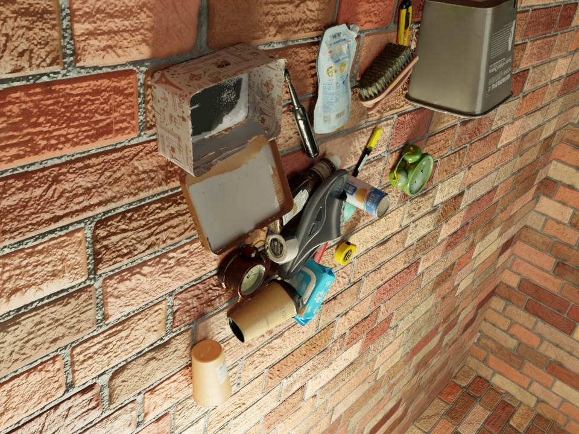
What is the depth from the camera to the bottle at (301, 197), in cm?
106.0
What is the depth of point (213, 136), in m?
0.745
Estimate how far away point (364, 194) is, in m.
1.113
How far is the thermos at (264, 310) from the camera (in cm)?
112.4
